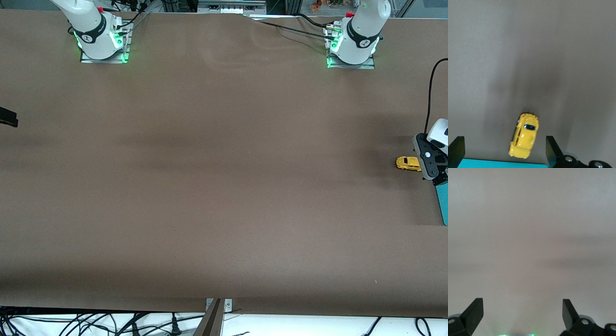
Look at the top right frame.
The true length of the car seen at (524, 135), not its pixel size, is 0.092 m.
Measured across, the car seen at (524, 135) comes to 0.042 m.
